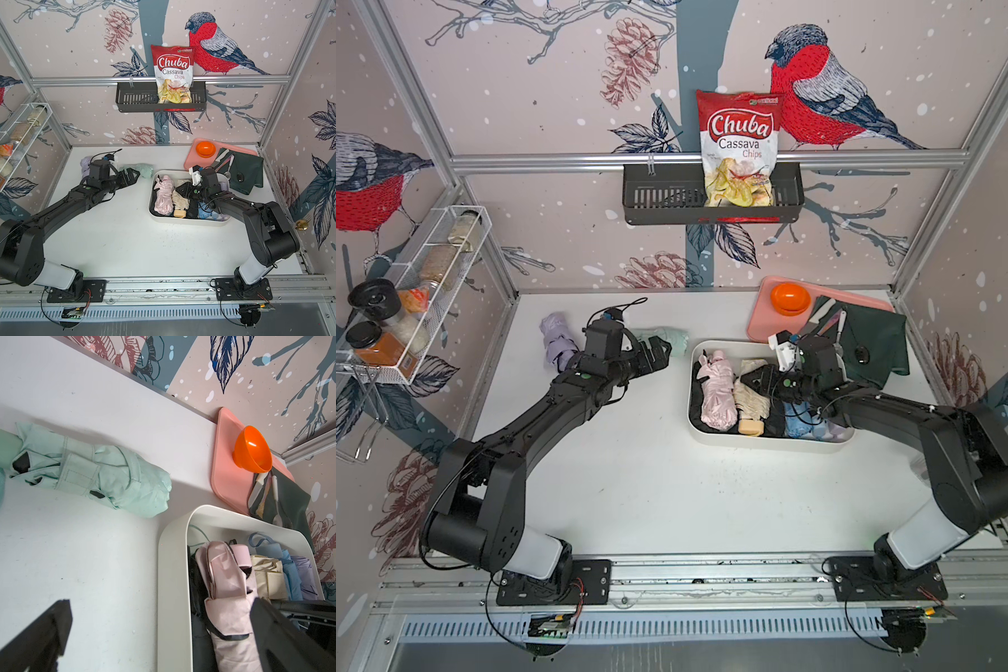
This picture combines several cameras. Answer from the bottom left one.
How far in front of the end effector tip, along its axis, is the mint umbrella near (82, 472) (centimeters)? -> 11.8cm
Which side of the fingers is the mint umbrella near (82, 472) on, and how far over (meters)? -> left 0.079m
